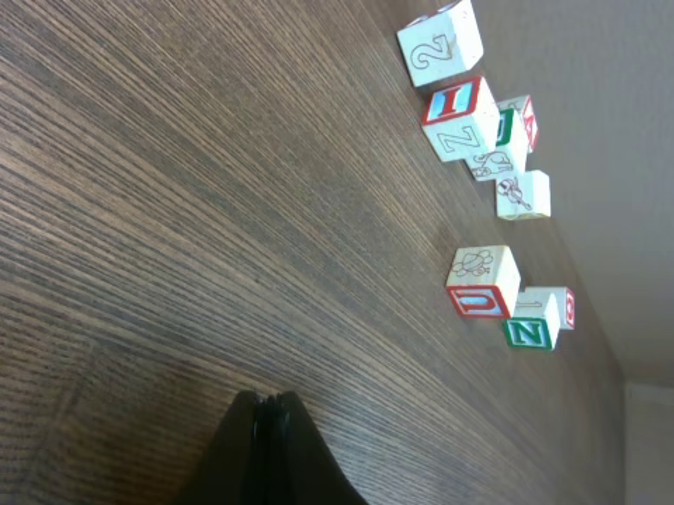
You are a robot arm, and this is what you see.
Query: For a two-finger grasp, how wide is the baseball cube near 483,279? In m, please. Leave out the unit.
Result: 0.041
